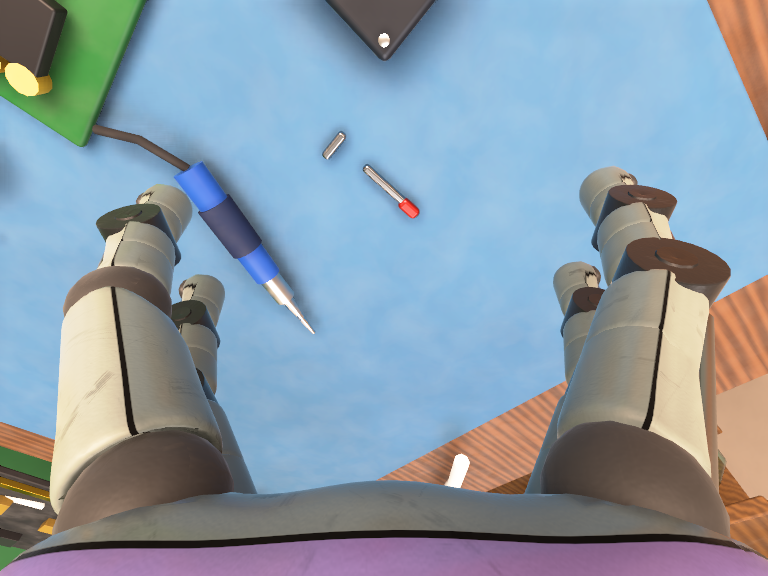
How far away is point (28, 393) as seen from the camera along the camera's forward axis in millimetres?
534

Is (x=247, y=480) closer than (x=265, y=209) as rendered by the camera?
Yes

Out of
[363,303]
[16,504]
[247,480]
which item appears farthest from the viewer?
[16,504]

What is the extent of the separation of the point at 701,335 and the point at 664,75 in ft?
1.09

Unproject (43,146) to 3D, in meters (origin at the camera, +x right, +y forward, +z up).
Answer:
(-0.302, 0.321, 0.125)

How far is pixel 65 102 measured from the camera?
0.955ft

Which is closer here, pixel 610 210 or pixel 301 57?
pixel 610 210

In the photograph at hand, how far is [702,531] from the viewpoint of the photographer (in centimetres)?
3.4

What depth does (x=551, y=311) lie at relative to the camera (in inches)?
17.13

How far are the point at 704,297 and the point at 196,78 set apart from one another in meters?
0.35

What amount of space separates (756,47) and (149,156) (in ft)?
1.67

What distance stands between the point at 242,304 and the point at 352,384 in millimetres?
192

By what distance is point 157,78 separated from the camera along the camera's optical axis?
0.950 feet

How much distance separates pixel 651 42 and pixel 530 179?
12.5 cm

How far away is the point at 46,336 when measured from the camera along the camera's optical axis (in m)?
0.46

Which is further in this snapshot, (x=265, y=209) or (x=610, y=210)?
(x=265, y=209)

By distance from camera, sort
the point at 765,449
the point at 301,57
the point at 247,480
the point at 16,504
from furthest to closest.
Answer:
the point at 765,449
the point at 16,504
the point at 301,57
the point at 247,480

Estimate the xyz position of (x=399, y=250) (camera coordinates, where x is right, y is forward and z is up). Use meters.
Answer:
(0.016, 0.385, 0.040)

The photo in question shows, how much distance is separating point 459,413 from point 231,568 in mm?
572

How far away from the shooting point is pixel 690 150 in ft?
1.06

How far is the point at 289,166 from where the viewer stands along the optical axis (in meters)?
0.33

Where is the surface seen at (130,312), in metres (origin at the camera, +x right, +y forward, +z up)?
(-0.046, 0.065, -0.004)

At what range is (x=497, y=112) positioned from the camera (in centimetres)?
30.4
